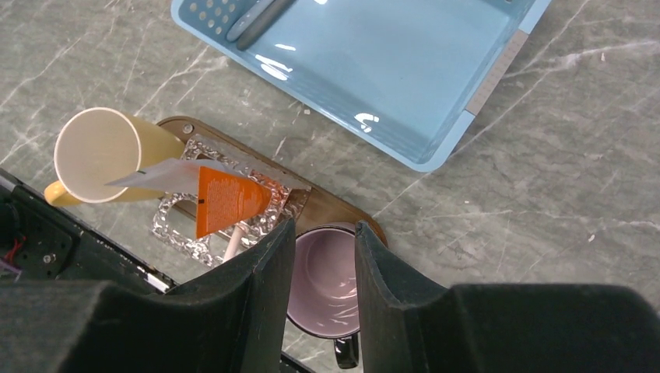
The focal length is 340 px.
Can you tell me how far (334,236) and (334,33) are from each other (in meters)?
0.23

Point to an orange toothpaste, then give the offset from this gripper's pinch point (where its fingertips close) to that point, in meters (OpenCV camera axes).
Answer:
[226,200], offset (-0.071, -0.007, 0.087)

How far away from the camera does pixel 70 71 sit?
43.1 cm

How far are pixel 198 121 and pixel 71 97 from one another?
19.8cm

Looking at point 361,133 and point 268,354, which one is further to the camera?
point 361,133

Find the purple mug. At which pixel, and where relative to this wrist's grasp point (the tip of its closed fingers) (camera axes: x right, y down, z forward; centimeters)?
(327, 275), offset (-0.3, 7.5, 20.2)

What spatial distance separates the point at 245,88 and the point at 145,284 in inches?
10.57

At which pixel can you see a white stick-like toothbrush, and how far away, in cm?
(233,245), 28.8 cm

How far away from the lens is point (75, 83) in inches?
16.91

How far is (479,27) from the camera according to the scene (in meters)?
0.36

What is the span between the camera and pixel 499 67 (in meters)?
0.28

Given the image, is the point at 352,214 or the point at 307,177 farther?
the point at 307,177

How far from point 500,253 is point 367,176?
0.536 ft

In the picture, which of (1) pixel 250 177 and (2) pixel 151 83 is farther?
(2) pixel 151 83

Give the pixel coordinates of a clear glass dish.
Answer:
[175, 228]

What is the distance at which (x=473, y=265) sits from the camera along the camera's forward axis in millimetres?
360

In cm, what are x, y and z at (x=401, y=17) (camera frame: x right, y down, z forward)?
(7.2, -18.5, 37.1)

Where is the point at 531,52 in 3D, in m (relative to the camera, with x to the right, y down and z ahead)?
(0.207, -0.140, 0.354)

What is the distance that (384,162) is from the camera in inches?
14.74

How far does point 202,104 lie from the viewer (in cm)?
40.5

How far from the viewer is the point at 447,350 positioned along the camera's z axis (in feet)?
0.11
